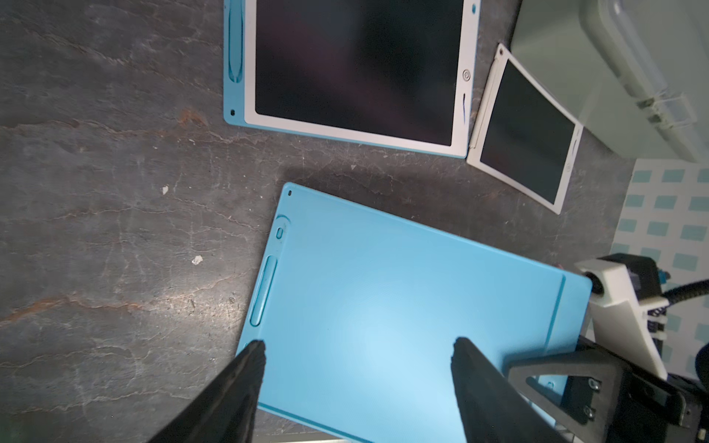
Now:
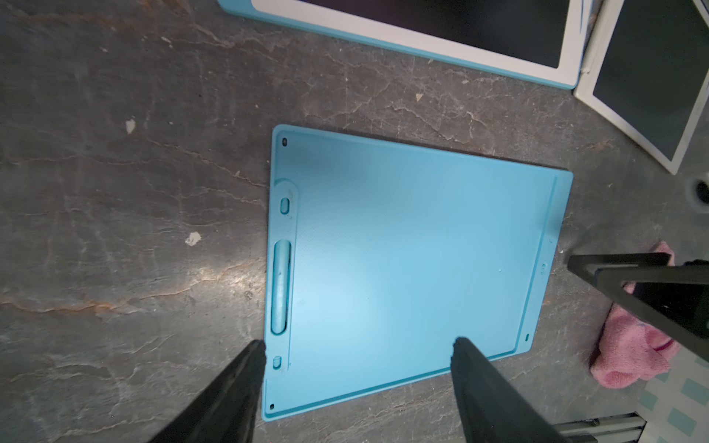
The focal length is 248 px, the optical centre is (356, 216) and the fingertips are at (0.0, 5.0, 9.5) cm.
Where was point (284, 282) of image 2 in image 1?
[267, 287]
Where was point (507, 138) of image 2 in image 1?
[419, 191]
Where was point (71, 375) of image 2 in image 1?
[105, 354]
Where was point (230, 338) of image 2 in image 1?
[217, 331]
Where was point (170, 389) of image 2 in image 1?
[171, 368]
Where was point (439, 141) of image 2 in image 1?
[369, 194]
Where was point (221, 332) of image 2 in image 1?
[210, 327]
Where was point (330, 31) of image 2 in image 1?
[293, 132]
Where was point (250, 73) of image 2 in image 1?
[241, 157]
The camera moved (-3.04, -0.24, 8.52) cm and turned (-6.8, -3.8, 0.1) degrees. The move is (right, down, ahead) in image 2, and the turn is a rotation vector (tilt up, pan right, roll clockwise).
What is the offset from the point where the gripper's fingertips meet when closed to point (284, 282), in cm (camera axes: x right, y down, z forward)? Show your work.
Same point in image 1: (267, 287)
Lens distortion: small, but non-square pixels can throw off triangulation
Depth by eye: about 16.5 cm
Right of the camera: about -4.8 cm
Down from the camera: about 4.1 cm
Offset = (right, down, depth) - fingertips = (-4.8, 4.1, 16.5) - (0.0, 5.0, 9.5) = (-4.8, -0.9, 7.0) cm
Between the fingers? no
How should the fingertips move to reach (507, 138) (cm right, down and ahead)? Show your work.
Same point in image 1: (419, 191)
Lens distortion: small
With the camera's turn undone = (419, 191) rotated by (6.8, 3.8, -0.1) degrees = (438, 160)
Shift in x = 438 - 507 = -69 px
Pixels from centre = 438 - 356 = 82 px
Depth = (focal length * move right - pixels from centre * move ahead) / shift = (248 * (-3.04) - 82 * 8.52) / (-69) = (-753.92 - 698.64) / (-69) = -1452.56 / (-69) = 21.1 cm
Right of the camera: about 12.9 cm
Down from the camera: about -6.2 cm
Offset = (right, down, depth) - fingertips = (12.9, -6.2, 21.1) - (0.0, 5.0, 9.5) = (12.9, -11.2, 11.6) cm
Between the fingers? no
